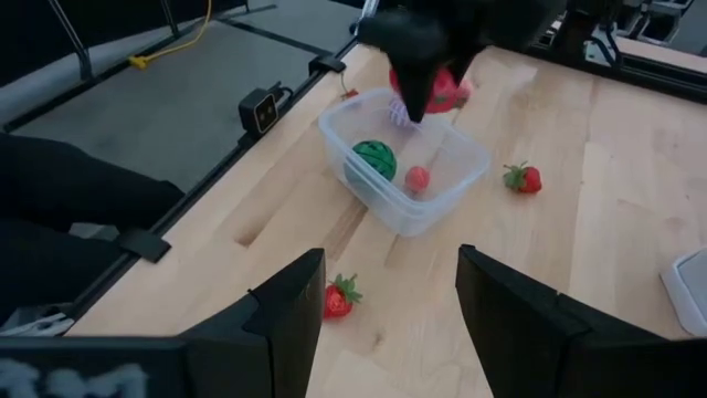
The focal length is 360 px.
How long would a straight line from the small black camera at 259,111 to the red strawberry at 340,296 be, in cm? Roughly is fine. 27
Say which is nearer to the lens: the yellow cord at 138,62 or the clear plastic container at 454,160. clear plastic container
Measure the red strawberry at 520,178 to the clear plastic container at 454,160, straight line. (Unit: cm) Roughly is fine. 10
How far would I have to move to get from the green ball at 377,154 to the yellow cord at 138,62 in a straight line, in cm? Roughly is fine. 211
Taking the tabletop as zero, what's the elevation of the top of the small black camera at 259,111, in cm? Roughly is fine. 5
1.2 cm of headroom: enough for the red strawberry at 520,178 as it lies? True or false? False.
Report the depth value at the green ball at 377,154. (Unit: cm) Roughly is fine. 40
